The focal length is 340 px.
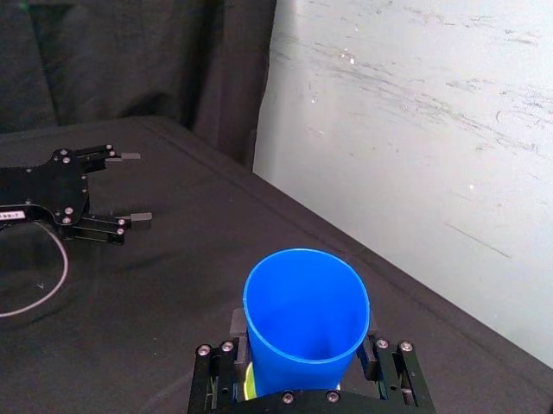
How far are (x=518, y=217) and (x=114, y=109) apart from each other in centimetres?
81.3

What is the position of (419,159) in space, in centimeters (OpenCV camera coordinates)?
(27.3, -10.5, 66.4)

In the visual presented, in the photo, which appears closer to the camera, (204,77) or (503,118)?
(503,118)

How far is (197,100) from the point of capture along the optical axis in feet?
2.65

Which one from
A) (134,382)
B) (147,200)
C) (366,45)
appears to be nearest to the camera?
(134,382)

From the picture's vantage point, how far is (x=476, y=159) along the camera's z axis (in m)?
0.59

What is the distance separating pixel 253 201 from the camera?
0.55 m

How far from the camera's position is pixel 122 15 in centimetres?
64.2

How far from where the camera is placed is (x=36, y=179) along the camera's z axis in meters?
0.29

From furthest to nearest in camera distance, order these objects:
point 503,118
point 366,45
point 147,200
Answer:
point 366,45 > point 503,118 > point 147,200

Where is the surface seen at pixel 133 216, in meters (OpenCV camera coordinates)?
(-0.134, 0.003, 0.311)

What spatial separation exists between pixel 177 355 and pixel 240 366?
0.20 metres

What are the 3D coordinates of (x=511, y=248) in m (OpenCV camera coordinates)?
(0.402, 0.063, 0.585)

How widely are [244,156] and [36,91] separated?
1.425 ft

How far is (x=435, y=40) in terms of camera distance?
1.903 feet

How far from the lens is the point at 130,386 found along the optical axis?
28.6 centimetres

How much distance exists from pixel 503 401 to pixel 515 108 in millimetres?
428

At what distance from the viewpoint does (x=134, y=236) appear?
43.9 centimetres

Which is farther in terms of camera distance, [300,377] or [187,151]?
[187,151]

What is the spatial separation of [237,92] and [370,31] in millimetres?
313

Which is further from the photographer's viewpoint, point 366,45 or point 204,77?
point 204,77

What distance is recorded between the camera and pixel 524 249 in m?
0.57

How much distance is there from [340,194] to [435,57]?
35.8cm
